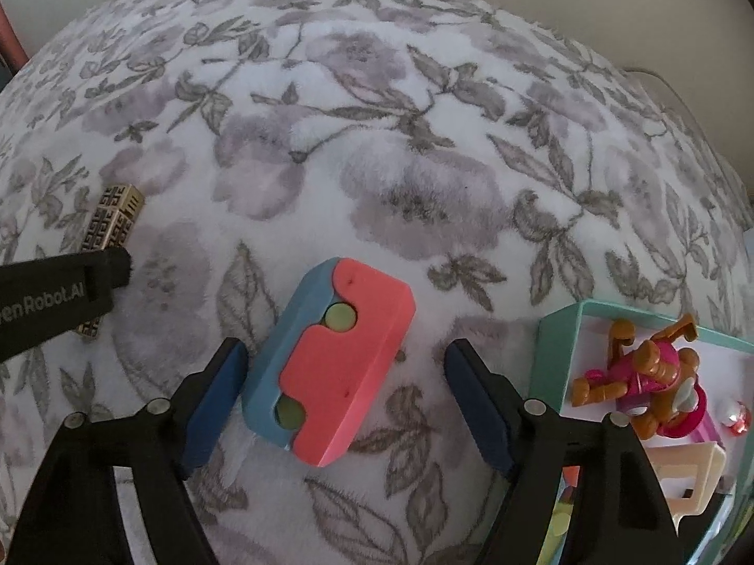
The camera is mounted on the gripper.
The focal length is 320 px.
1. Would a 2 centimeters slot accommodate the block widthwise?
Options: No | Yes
No
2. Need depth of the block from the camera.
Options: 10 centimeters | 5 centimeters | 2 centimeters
10 centimeters
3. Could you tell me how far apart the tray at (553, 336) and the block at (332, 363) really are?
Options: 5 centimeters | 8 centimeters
8 centimeters
